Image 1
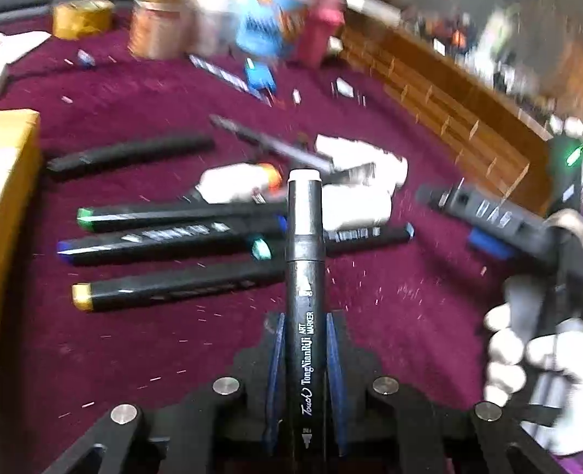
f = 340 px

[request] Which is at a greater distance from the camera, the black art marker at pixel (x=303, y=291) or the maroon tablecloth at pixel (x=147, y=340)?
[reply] the maroon tablecloth
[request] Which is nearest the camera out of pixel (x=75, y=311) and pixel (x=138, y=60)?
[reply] pixel (x=75, y=311)
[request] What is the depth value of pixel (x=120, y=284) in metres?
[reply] 0.162m
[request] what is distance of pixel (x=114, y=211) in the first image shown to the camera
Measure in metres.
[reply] 0.190m
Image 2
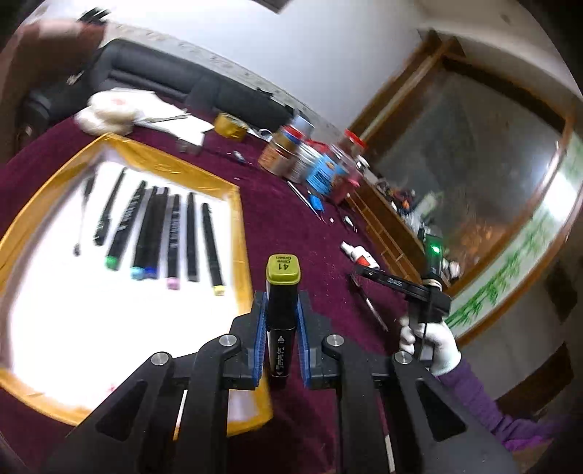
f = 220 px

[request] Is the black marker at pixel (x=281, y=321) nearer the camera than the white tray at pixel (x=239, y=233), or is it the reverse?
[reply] the black marker
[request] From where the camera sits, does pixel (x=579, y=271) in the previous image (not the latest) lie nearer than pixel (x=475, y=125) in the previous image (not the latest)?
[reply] yes
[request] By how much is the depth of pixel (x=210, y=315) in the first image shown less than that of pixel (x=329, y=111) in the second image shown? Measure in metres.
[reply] 1.545m
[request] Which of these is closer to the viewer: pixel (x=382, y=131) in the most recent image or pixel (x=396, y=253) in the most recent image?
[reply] pixel (x=396, y=253) in the most recent image
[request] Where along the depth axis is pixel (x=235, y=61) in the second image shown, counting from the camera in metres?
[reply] 1.250m
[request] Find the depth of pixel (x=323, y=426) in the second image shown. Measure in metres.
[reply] 0.169m
